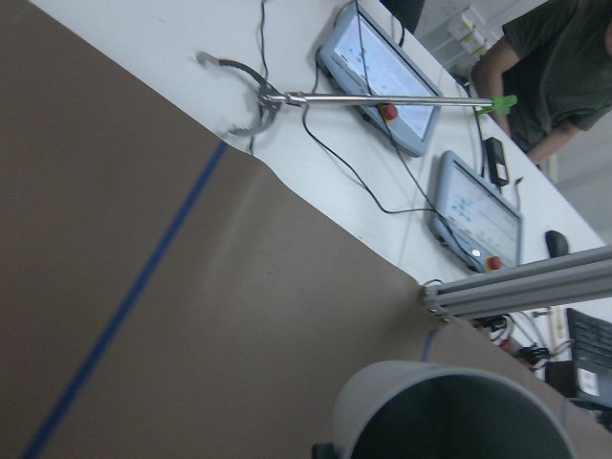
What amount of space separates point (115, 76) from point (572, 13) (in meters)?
1.36

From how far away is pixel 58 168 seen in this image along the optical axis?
385 mm

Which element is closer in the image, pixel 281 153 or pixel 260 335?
pixel 260 335

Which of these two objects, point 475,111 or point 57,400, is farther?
point 475,111

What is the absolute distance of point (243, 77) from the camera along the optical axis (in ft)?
2.38

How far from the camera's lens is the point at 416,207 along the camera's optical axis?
3.150 feet

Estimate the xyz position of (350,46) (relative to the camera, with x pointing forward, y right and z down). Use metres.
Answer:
(0.870, 0.086, -0.364)

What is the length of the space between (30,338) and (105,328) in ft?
0.20

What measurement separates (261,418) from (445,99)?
2.657 ft

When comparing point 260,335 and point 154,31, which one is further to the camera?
point 154,31

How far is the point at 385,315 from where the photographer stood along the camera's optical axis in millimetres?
630

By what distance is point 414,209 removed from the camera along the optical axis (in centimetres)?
95.7

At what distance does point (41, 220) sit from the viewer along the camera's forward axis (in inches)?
14.57

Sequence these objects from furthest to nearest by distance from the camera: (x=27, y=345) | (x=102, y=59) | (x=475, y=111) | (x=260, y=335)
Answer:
(x=475, y=111), (x=260, y=335), (x=102, y=59), (x=27, y=345)

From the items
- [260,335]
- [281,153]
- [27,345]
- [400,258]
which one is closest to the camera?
[27,345]

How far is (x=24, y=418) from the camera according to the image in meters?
0.34

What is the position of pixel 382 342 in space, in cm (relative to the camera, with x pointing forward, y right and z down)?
(61.3, 10.5, 15.3)

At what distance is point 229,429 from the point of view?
1.508 feet

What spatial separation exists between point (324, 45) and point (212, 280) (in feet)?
1.76

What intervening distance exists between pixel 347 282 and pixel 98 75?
0.38 meters

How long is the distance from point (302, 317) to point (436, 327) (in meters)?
0.24

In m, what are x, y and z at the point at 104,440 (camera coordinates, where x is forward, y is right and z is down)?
(0.381, -0.174, 0.179)

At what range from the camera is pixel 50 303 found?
365mm
